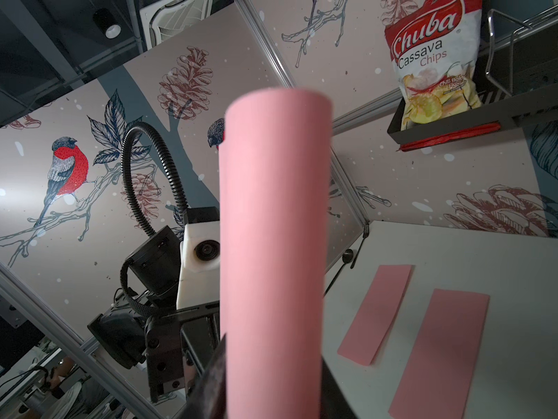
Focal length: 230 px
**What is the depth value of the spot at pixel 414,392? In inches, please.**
18.8 inches.

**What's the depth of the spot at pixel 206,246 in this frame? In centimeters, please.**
18.4 centimeters.

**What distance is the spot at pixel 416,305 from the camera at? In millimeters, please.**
616 millimeters.

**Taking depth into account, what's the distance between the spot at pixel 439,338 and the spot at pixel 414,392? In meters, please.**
0.119 meters.

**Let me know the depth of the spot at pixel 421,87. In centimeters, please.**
47.5 centimeters.

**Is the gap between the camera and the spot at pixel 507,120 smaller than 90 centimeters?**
Yes.

